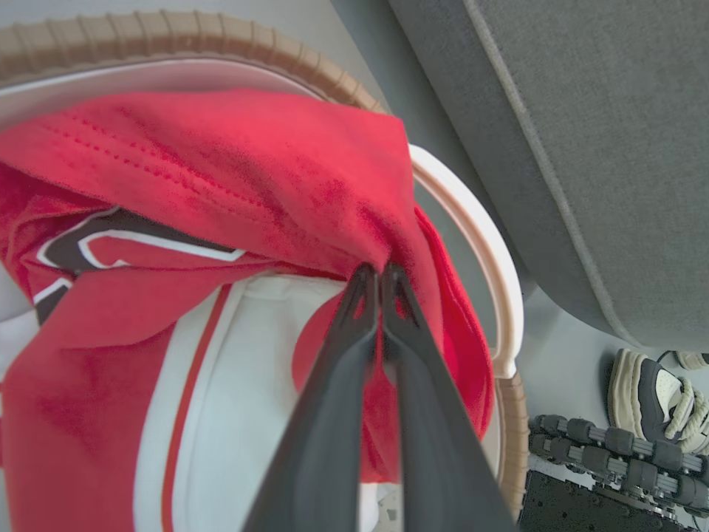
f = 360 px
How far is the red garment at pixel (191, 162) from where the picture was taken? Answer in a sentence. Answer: In camera coordinates, the red garment at pixel (191, 162) has a depth of 9.6 centimeters.
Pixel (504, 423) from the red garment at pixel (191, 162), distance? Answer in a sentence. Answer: distance from pixel (504, 423) to the red garment at pixel (191, 162) is roughly 16.4 centimeters
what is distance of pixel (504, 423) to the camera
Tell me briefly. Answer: The scene depth at pixel (504, 423) is 16.3 centimeters.
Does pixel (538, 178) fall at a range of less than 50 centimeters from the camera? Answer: yes
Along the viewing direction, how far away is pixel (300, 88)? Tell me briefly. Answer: Judging by eye, pixel (300, 88) is 12.1 centimeters from the camera.
